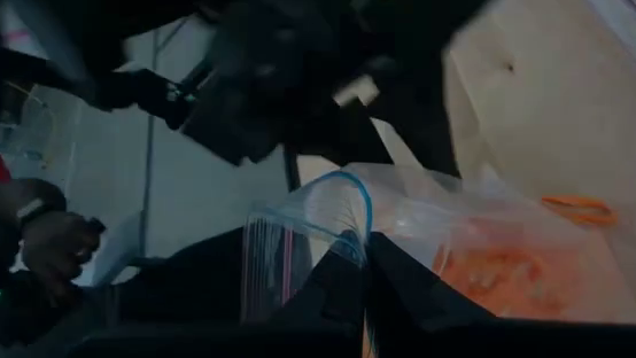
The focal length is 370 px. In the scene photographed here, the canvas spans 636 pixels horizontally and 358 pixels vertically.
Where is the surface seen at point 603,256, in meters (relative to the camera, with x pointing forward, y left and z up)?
(0.231, -0.182, -0.049)

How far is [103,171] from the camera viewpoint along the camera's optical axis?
311.9cm

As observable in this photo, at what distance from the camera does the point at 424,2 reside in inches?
4.85

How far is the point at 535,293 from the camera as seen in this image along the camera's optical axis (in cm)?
23.4

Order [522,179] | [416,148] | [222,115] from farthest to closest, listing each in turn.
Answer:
[522,179], [416,148], [222,115]

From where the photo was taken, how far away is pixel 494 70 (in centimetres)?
31.1

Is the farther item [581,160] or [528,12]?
[528,12]

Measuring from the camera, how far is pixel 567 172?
256 mm

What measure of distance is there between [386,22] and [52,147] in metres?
4.732

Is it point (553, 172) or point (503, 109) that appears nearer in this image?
point (553, 172)

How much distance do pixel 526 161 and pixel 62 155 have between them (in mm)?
4382

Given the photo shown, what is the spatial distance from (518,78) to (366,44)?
0.655ft

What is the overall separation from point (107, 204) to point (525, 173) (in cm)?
319.0

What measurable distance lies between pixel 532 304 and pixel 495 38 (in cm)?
21.9

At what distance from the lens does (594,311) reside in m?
0.221

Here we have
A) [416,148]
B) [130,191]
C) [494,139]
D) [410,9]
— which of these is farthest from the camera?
[130,191]

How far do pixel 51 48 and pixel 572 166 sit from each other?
11.97 inches

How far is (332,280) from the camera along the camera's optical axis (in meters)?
0.072

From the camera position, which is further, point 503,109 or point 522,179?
point 503,109

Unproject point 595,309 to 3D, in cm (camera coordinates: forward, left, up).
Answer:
(22.2, -17.0, -8.0)

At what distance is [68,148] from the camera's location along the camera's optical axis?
374.0 cm

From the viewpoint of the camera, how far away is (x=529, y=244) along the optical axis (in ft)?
0.804

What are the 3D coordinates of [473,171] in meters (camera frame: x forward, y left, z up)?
(0.302, -0.128, 0.006)
